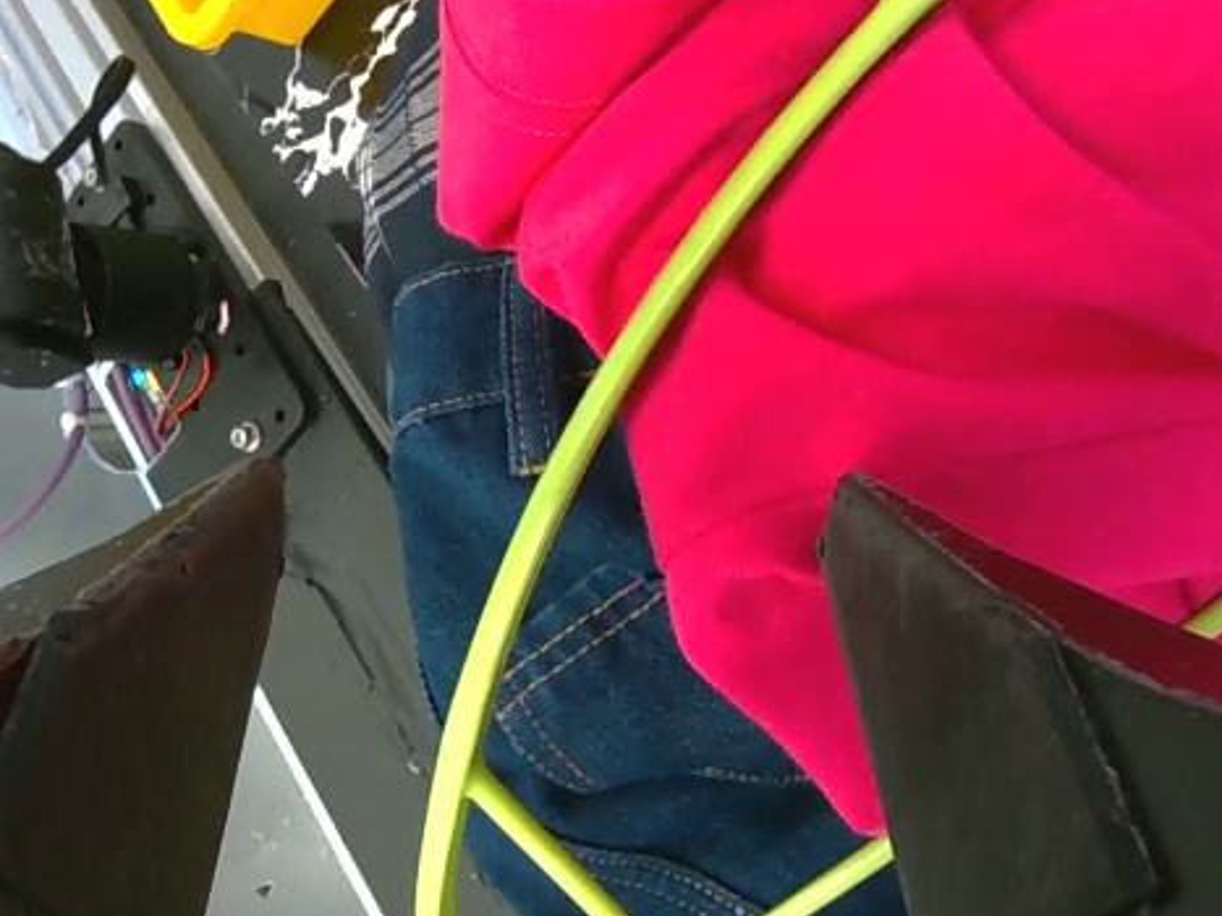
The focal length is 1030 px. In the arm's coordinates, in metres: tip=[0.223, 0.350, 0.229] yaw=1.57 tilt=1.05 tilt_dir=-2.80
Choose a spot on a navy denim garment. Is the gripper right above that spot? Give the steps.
Navy denim garment: pixel (668, 794)
Going straight down, the gripper lands at: (886, 466)
Error right in the image ≈ -0.029 m
Error up in the image ≈ -0.077 m
Image right, in the arm's axes = (cos(yaw), sin(yaw)) = (cos(1.57), sin(1.57)) = (0.001, 1.000)
Image up, in the arm's axes = (-sin(yaw), cos(yaw)) = (-1.000, 0.001)
Move = error right · image right + error up · image up = -0.029 · (0.001, 1.000) + (-0.077) · (-1.000, 0.001) = (0.077, -0.029) m
Goal = tip + move = (0.223, 0.350) + (0.077, -0.029) = (0.300, 0.321) m
Length of the move = √(0.077² + (-0.029)²) = 0.082 m
Lined up (within 0.02 m)? 0.082 ≥ 0.02, so no
